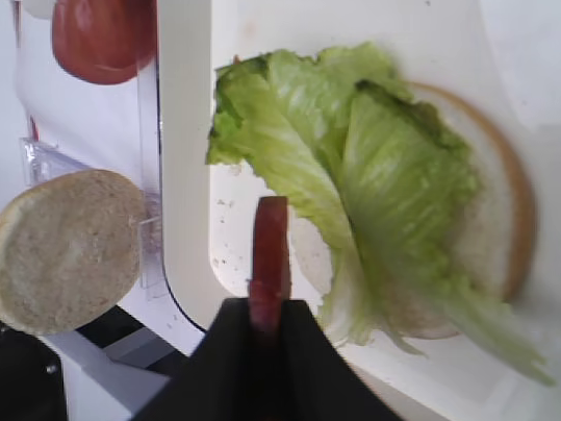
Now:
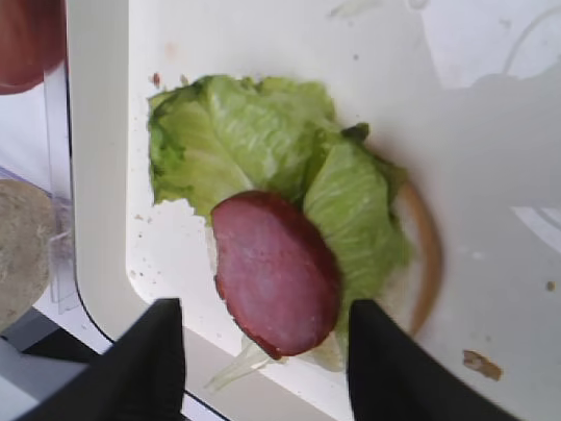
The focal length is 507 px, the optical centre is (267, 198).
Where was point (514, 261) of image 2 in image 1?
out of view
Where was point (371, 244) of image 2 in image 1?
[453, 178]
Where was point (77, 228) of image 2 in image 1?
[164, 210]
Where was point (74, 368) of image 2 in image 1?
[161, 380]
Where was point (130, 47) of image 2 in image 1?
[214, 33]
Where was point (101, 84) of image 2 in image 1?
[187, 68]
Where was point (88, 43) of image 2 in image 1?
[177, 27]
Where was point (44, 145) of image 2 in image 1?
[136, 142]
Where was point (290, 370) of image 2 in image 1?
[374, 351]
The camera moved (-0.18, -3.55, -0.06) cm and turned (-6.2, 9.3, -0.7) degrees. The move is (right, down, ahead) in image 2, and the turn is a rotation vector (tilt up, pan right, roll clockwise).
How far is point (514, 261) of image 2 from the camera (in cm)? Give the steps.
Same point in image 1: out of view, so can't triangulate
Depth by eye ≈ 15.6 cm
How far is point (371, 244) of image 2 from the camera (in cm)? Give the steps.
Same point in image 1: (453, 178)
Lens distortion: small
Without the rotation = (453, 178) rotated by (6.2, -9.3, 0.7) degrees = (366, 126)
Parallax in y = 126 - 244 = -118 px
Pixels from centre = 126 - 198 = -72 px
Depth = (focal length × move down - pixels from centre × move ahead) / parallax = (507 × (-3.55) - (-72) × (-0.06)) / (-118) = (-1799.85 - 4.32) / (-118) = -1804.17 / (-118) = 15.3 cm
